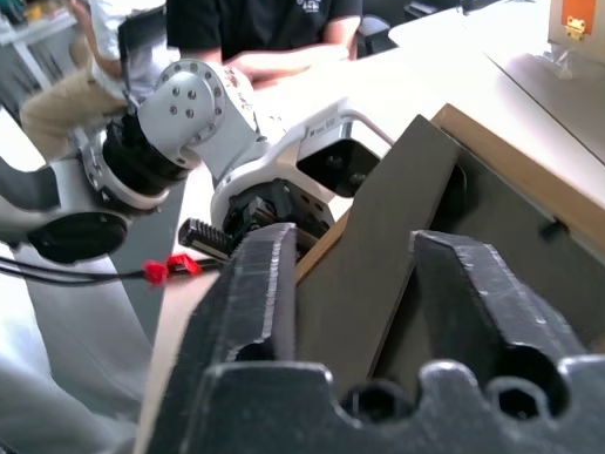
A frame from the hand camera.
Verify: the spot at (249,14) has smaller depth from the camera than the spot at (469,135). Answer in JSON. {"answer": false}
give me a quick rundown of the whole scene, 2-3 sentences A white and grey robot arm reaches in from the left over a light-coloured table, next to a dark panel and a dark box-like object with wood-coloured edges. Red material is tied around the black cables near the arm. People are partly visible around the table, including someone in a black shirt.
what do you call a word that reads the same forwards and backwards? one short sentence It's called a palindrome.
Distance of the spot at (527,387) from the lens, in millimetres? Answer in JSON. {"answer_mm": 58}
Does the spot at (130,184) fall at a range of less than 200 mm from the camera? Answer in JSON. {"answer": false}
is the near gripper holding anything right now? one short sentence It doesn't appear to be holding anything.
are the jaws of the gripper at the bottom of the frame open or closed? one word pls Open
how far away is the seated person @ (264,2) from the camera in this shot
[millimetres] Answer in JSON. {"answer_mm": 941}
